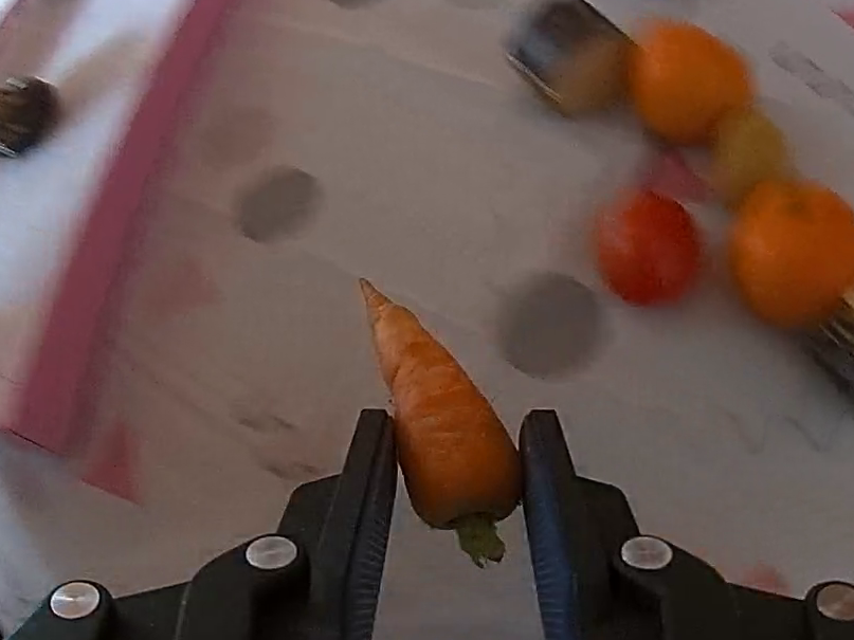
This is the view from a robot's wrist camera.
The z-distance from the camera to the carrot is 4 in.
